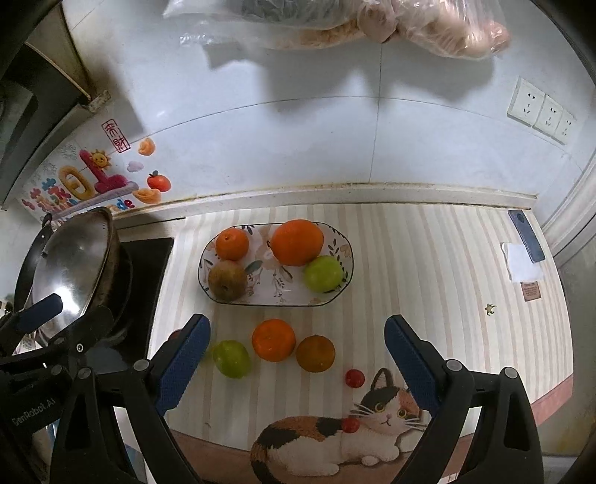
The vector from the floral plate at (331,295) to the counter at (428,261) has a length of twenty centimetres.
The image puts the counter at (428,261) at a depth of thirty-eight centimetres.
The distance from the camera to the point at (171,215) is fifty centimetres.
The camera sees the floral plate at (331,295) at a depth of thirty-five centimetres.
A string stretched from the point at (246,208) to the point at (414,371) would measure forty-six centimetres.
Seen from the camera, the point at (186,297) lies at a depth of forty centimetres.
Seen from the camera, the point at (246,208) lies further off than the point at (414,371) by about forty-one centimetres.
